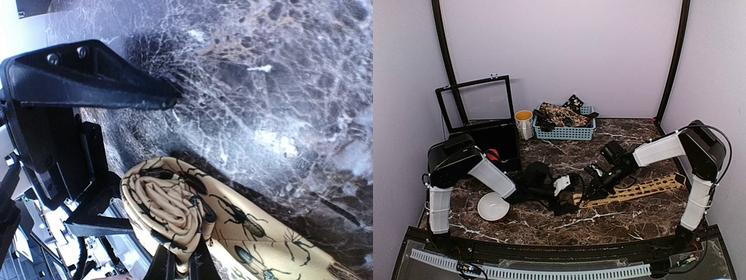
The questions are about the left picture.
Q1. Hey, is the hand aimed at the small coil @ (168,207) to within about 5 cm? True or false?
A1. True.

